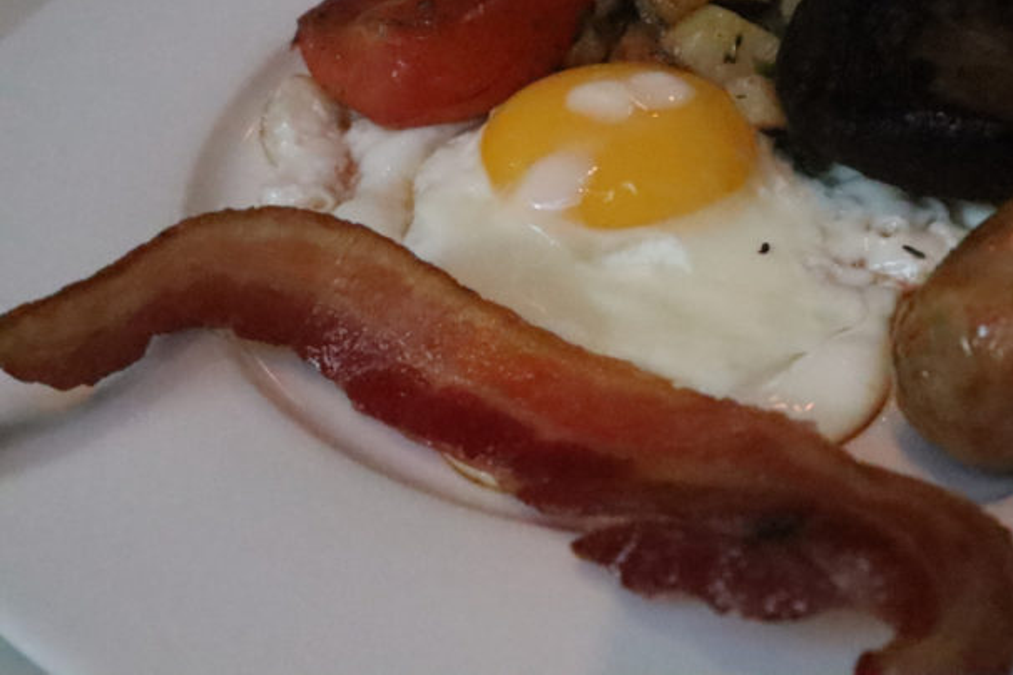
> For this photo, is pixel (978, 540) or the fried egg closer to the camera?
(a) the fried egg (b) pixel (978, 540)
b
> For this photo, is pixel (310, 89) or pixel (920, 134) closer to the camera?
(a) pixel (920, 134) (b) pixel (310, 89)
a
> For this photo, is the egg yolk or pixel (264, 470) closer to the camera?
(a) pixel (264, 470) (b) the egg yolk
a
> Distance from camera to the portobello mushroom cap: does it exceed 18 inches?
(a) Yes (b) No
b
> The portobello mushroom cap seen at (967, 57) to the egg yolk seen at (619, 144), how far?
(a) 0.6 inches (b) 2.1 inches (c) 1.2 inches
b
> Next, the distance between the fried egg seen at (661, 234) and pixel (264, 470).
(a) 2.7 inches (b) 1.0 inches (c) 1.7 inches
a
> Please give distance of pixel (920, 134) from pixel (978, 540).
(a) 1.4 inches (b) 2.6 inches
b
